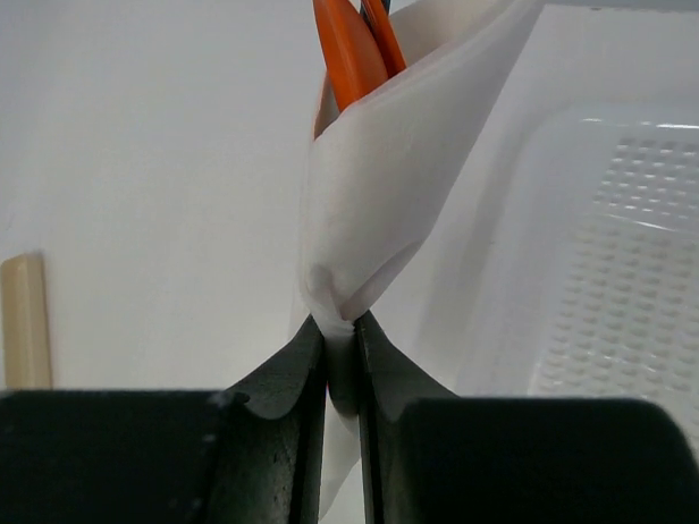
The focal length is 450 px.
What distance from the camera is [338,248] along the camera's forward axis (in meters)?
0.11

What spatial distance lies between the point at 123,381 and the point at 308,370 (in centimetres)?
46.8

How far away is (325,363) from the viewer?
0.363ft

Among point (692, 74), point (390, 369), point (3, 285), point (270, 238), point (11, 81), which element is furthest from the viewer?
point (11, 81)

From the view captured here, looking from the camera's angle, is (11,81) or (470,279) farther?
(11,81)

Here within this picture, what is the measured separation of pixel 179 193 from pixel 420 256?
0.895ft

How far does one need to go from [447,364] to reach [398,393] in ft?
0.98

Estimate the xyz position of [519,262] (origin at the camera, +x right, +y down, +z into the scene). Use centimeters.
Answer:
(13.3, 0.0, 34.8)

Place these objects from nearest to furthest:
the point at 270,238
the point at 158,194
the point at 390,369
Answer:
the point at 390,369 < the point at 270,238 < the point at 158,194

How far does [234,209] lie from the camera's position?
0.45 metres

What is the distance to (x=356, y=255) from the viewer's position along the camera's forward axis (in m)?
0.11

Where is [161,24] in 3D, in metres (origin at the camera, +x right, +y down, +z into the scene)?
(-0.223, -0.282, 0.519)

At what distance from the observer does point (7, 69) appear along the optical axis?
61.6 cm

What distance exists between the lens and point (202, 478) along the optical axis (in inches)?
1.32

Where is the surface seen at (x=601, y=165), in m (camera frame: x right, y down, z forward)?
(0.191, -0.073, 0.333)

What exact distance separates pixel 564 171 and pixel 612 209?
45 mm

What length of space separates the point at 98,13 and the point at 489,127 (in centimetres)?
52.3

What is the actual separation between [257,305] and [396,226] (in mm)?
336

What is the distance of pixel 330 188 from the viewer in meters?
0.10

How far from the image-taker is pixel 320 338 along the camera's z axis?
0.361 ft

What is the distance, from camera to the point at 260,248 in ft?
1.43

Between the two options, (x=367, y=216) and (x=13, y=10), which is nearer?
(x=367, y=216)

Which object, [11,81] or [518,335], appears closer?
[518,335]
